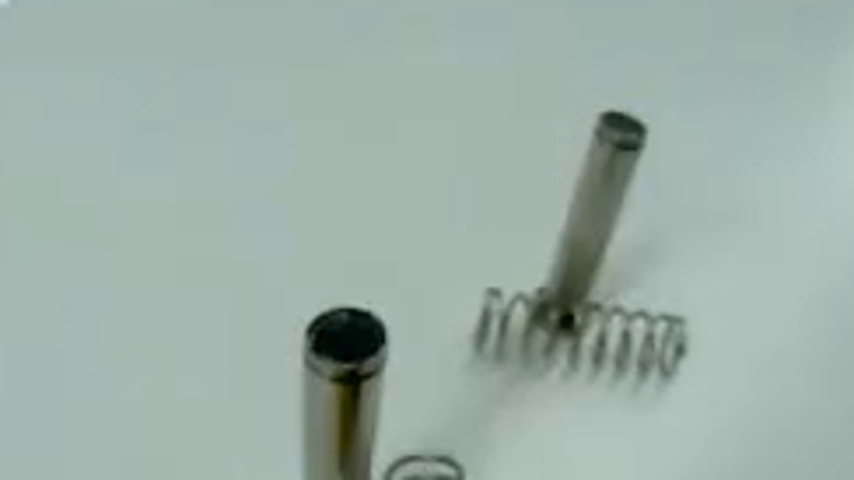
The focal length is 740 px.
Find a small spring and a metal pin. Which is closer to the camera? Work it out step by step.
Small spring: pixel (621, 341), depth ≈ 18.4 cm
Metal pin: pixel (614, 155), depth ≈ 15.3 cm
Depths: 15.3 < 18.4
Closer to the camera: metal pin
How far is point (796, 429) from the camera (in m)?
0.17
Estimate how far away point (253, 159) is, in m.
0.23
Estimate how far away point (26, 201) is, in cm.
20.1
